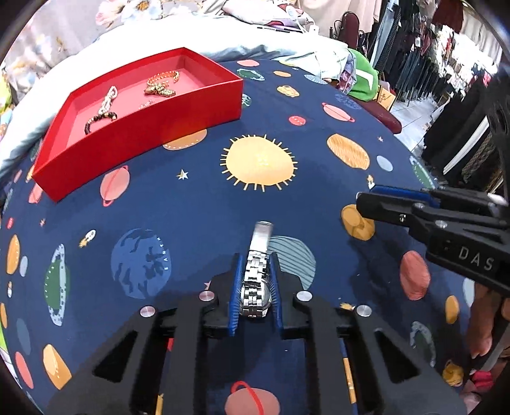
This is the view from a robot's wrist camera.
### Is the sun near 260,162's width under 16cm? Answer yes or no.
yes

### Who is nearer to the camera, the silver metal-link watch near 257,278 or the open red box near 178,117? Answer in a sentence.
Looking at the silver metal-link watch near 257,278 and the open red box near 178,117, the camera sits closer to the silver metal-link watch.

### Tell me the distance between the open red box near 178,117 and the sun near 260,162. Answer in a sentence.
The open red box near 178,117 and the sun near 260,162 sit about 9.1cm from each other.

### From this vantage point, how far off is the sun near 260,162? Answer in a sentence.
In camera coordinates, the sun near 260,162 has a depth of 17.5cm.

